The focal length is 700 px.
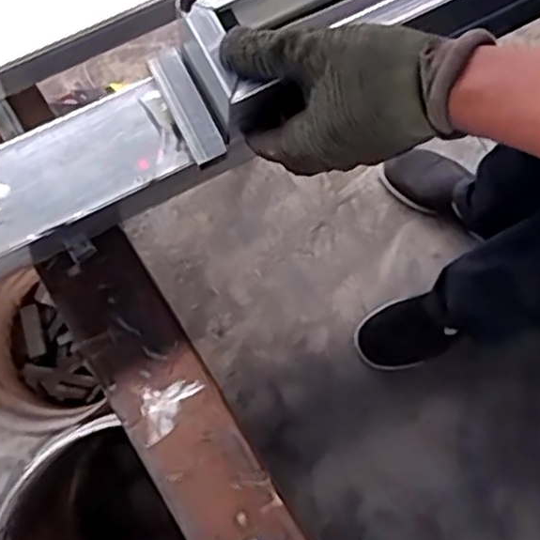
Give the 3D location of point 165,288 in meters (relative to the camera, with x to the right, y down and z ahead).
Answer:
(-0.181, 0.025, 1.242)

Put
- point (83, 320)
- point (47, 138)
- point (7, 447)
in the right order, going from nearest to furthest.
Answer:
1. point (47, 138)
2. point (83, 320)
3. point (7, 447)

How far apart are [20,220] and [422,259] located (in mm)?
884

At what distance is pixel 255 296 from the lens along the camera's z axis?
1266 millimetres

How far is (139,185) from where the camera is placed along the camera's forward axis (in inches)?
20.79

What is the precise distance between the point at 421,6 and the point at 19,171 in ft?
1.040

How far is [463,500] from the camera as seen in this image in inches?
49.27

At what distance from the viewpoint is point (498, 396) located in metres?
1.244

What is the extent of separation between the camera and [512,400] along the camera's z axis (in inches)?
48.91

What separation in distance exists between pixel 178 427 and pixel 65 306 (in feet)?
0.449

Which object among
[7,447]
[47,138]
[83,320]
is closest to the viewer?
[47,138]

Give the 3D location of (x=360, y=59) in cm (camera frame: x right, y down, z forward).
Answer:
(5.2, -12.2, 39.2)

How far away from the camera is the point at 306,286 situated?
127.5 centimetres

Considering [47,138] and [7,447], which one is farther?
[7,447]

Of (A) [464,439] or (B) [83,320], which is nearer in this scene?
(B) [83,320]

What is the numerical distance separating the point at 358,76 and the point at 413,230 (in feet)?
2.981

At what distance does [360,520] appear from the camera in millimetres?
1248

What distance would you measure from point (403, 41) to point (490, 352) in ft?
3.089

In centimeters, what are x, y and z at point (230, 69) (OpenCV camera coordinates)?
(-2.5, -12.9, 43.4)

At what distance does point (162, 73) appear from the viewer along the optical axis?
1.697 ft

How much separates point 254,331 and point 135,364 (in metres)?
0.654

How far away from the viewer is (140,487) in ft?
4.024

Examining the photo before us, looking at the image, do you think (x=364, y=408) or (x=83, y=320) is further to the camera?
(x=364, y=408)
